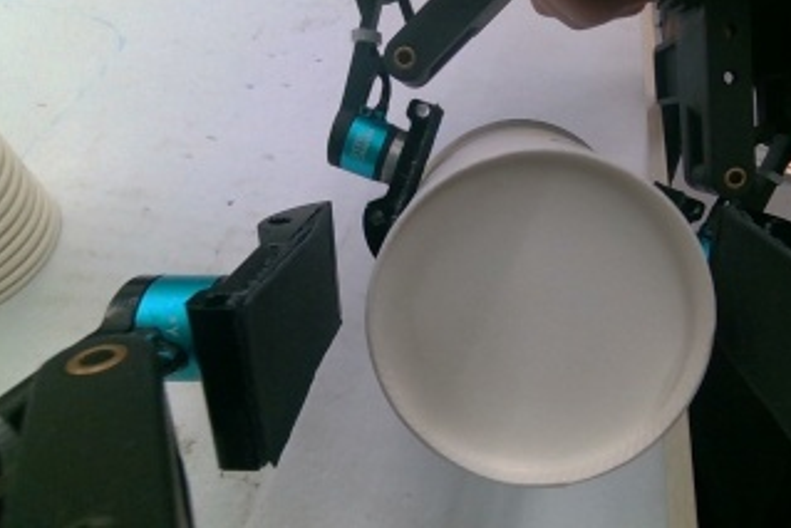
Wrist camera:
**Question:** With equal real widths, which would appear narrower in the image: the white paper cup at (541, 293) or the cream-white paper cup at (3, 216)?
**Answer:** the cream-white paper cup

**Question:** If they were matching objects, which would take up fewer pixels in this wrist-camera shot, the white paper cup at (541, 293) or the cream-white paper cup at (3, 216)?
**Answer:** the cream-white paper cup

**Question:** To drag the white paper cup at (541, 293) away from the cream-white paper cup at (3, 216), should I pull it rightward in the picture?
**Answer:** yes

**Question:** In a left-right flipped copy of this picture, which side would the cream-white paper cup at (3, 216) be on relative to the white paper cup at (541, 293), right or left?
**Answer:** right

